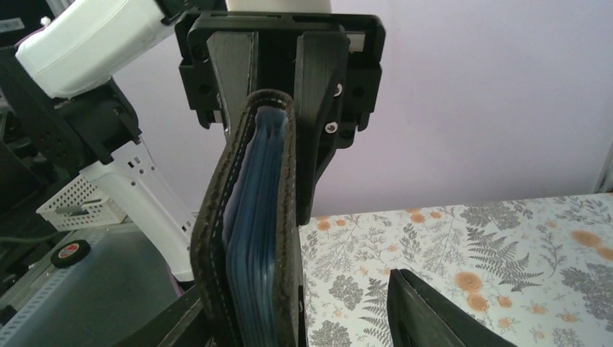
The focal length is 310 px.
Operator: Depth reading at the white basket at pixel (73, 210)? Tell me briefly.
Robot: 31.9 in or so.
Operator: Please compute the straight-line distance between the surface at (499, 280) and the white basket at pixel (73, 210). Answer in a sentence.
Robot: I get 38.9 in.
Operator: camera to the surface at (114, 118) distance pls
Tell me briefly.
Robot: 13.9 in or so.
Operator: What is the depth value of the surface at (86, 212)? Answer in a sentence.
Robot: It's 32.3 in away.
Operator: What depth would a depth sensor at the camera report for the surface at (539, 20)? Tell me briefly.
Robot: Looks like 20.4 in.
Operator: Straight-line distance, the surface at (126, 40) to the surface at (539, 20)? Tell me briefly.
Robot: Around 24.5 in, point to point.
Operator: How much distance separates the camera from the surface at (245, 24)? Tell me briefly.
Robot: Around 5.3 in.
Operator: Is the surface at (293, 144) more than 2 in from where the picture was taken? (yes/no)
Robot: yes
